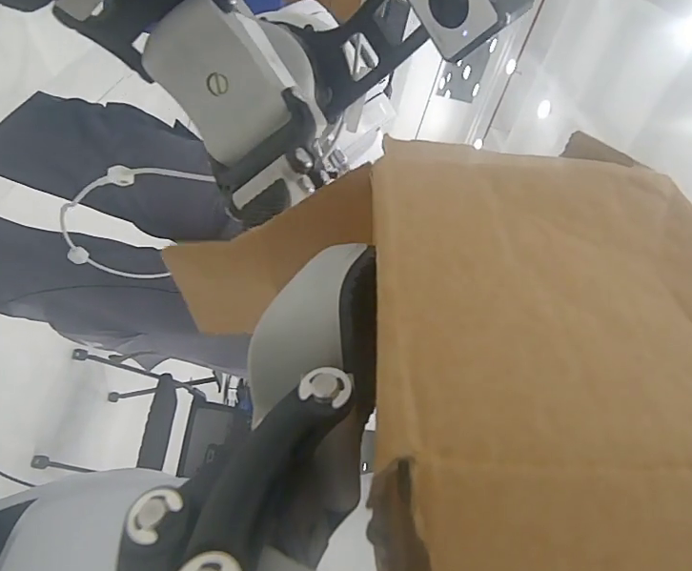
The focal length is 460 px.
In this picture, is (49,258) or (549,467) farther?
(49,258)

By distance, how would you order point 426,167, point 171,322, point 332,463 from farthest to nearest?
1. point 171,322
2. point 426,167
3. point 332,463

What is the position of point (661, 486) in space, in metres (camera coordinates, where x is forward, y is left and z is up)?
(0.060, -0.045, -0.029)

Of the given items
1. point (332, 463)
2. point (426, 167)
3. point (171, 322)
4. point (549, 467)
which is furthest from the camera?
point (171, 322)

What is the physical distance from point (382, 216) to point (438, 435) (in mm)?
48

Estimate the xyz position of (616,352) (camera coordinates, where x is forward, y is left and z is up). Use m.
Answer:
(0.074, -0.046, -0.011)

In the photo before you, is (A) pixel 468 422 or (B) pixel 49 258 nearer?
(A) pixel 468 422

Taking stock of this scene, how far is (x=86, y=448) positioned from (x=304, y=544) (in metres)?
2.771

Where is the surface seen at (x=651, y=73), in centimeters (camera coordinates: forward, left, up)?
(484.1, -345.7, 240.9)

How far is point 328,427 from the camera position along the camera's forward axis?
0.082 metres

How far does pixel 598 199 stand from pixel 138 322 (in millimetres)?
862

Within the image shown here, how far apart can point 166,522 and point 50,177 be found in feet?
3.271

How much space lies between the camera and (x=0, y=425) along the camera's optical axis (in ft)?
5.544

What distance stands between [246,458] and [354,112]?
9.00 inches

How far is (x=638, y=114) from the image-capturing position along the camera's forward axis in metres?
4.995

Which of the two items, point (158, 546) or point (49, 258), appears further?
point (49, 258)

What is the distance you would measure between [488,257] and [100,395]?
283.7cm

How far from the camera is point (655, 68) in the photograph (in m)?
4.802

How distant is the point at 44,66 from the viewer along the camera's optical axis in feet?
1.363

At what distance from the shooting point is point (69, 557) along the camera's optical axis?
1.409 ft

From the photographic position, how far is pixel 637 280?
0.271ft

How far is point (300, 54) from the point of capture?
0.215 meters

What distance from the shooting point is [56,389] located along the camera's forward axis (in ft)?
6.805
